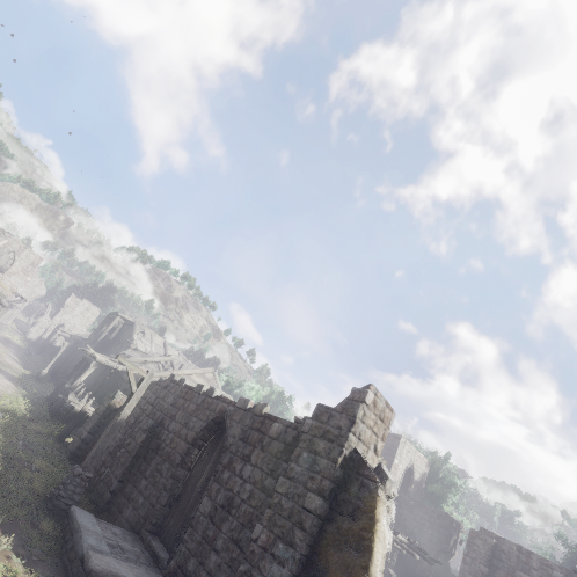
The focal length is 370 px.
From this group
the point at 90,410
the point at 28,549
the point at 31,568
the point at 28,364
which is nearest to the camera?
the point at 31,568

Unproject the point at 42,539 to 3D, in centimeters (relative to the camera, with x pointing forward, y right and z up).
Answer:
(917, -626, -635)

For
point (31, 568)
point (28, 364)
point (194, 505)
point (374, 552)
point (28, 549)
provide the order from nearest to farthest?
point (374, 552), point (31, 568), point (28, 549), point (194, 505), point (28, 364)

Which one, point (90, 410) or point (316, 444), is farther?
point (90, 410)

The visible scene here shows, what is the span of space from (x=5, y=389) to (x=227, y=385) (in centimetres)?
2136

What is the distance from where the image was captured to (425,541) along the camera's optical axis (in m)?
30.5

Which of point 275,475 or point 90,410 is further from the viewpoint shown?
point 90,410

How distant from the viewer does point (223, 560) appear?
8795mm

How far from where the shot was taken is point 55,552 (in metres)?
8.94

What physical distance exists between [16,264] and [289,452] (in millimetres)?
47439

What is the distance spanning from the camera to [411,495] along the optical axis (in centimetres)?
3649

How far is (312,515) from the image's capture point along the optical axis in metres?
7.79

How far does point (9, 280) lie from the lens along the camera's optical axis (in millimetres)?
42344

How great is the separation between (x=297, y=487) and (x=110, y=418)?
42.7 feet

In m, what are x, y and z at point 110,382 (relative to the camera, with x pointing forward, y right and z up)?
(28.00, -13.84, -7.30)

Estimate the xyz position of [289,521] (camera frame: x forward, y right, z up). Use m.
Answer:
(8.00, -0.03, -4.92)

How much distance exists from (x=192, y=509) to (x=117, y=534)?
2.16 m

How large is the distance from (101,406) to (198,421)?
8821 mm

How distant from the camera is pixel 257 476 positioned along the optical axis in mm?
9748

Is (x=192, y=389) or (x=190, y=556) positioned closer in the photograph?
(x=190, y=556)

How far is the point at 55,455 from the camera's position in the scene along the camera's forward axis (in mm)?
15764

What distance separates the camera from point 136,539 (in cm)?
1101

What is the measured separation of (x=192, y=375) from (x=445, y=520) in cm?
2289
